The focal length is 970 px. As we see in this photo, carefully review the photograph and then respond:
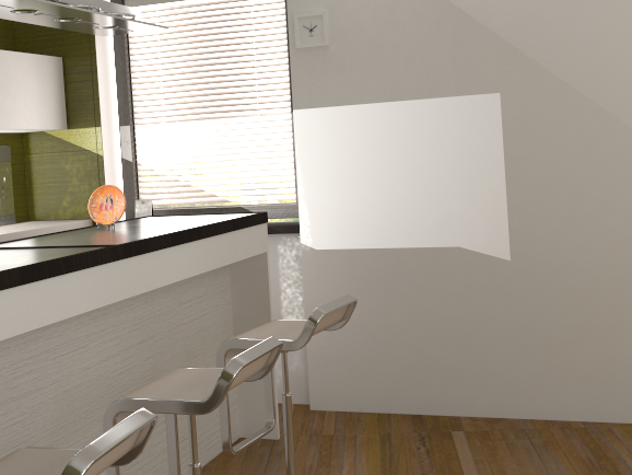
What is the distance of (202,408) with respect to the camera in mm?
2729

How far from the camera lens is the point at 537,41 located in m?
4.79

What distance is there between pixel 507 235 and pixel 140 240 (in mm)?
2136

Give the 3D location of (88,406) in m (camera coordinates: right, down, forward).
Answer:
(-0.84, 0.62, 3.54)

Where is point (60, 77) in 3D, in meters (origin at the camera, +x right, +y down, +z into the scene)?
(-1.52, -0.96, 5.69)

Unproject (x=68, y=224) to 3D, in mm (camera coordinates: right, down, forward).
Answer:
(-1424, -72, 5510)

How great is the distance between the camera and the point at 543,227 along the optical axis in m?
4.87

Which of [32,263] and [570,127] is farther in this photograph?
[570,127]

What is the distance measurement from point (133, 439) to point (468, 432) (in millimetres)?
2849

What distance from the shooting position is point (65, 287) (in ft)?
9.99

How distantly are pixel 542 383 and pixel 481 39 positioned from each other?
1.75 meters

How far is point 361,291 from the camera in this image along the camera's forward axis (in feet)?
17.1

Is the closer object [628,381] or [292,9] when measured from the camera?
[628,381]

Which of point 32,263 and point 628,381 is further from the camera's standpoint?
point 628,381

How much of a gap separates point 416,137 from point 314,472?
178 centimetres

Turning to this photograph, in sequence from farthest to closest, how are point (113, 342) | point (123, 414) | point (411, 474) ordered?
point (411, 474) → point (113, 342) → point (123, 414)

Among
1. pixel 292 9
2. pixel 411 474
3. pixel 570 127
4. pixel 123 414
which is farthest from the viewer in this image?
pixel 292 9

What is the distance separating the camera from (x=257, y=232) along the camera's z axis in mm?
4643

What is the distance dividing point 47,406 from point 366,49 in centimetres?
262

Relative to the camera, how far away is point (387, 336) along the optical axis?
5179 mm

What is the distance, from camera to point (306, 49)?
5.15 m

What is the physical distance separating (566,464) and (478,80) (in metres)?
1.89

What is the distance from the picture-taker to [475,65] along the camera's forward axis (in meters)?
4.89
